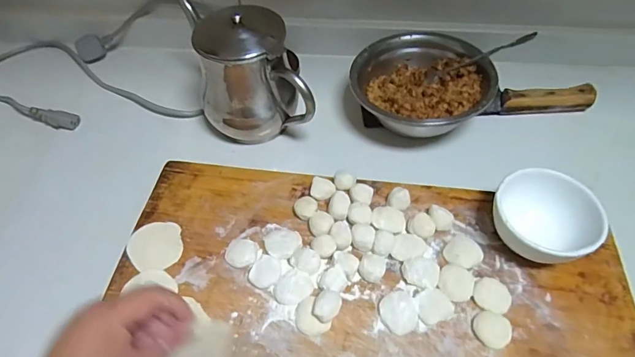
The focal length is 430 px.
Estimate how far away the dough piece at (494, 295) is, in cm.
40.4
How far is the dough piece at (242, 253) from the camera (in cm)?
43.5
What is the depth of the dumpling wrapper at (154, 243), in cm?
44.6
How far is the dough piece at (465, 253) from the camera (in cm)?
43.2
